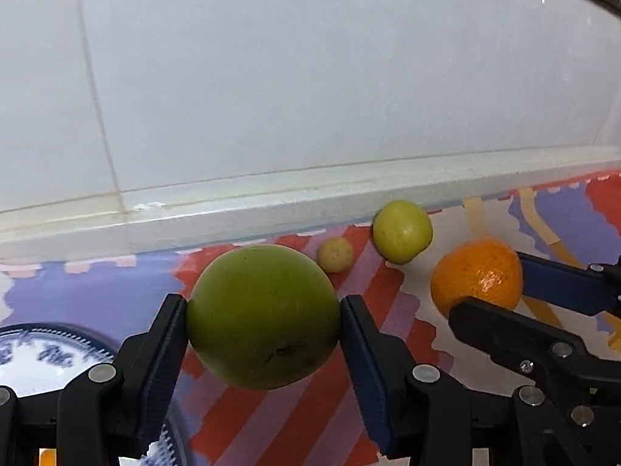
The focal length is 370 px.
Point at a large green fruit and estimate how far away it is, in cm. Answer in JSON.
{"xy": [262, 311], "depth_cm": 9.8}
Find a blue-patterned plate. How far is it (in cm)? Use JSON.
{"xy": [30, 358], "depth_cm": 20.9}
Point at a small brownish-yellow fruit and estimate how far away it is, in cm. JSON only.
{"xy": [336, 256], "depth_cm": 27.9}
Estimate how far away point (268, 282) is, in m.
0.102
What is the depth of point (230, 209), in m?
0.286
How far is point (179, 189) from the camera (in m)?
0.282
